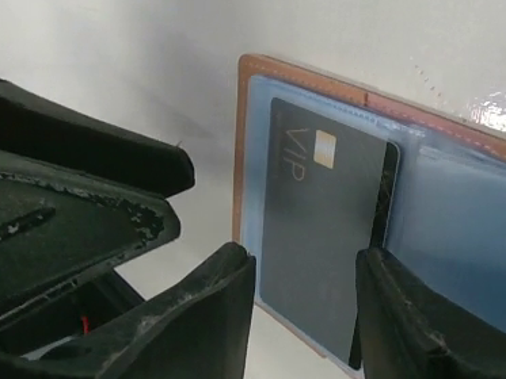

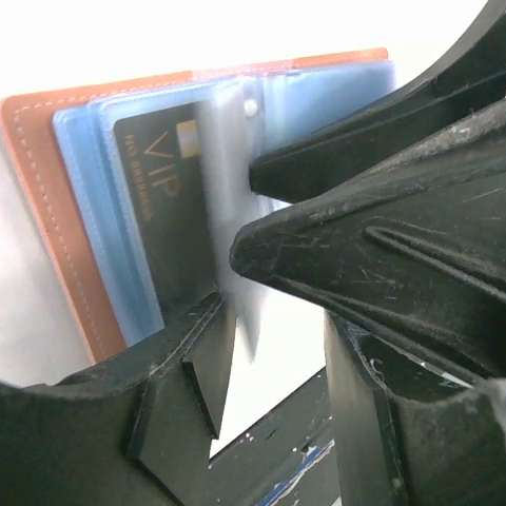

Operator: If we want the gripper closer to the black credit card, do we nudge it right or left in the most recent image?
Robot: left
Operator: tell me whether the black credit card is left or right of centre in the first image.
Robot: right
